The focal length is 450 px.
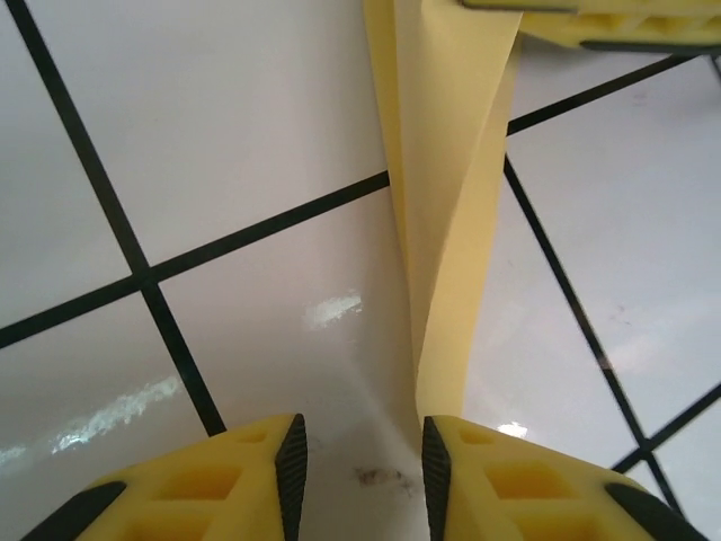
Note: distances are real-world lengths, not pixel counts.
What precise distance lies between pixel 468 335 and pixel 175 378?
7.0 centimetres

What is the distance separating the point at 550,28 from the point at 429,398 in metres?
0.09

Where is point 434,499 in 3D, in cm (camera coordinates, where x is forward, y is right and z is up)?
(7.8, 1.3, -4.0)

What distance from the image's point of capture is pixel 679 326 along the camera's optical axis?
0.445 feet

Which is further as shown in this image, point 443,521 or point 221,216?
point 221,216

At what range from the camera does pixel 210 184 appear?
106 millimetres

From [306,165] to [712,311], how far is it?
13.4 cm

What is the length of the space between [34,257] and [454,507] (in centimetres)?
9.6

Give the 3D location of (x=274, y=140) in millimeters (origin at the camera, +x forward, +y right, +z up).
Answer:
(112, -21, 33)

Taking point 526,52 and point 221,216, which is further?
point 526,52

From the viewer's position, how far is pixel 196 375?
99mm

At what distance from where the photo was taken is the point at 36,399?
90mm

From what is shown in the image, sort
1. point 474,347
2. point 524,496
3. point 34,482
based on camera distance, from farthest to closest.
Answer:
point 474,347 → point 34,482 → point 524,496

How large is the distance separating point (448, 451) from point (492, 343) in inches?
2.04

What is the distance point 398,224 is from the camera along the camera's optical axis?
0.382 ft

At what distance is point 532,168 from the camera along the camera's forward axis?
0.13m

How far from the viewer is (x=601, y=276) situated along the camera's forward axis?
0.13 m

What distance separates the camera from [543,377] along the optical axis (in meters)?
0.12

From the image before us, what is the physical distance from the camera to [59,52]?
0.10m

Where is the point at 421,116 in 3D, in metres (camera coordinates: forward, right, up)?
(0.088, 0.013, 0.031)

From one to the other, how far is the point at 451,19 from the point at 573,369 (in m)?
0.10

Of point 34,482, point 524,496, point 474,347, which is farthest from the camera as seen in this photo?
point 474,347

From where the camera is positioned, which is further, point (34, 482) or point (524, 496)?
point (34, 482)
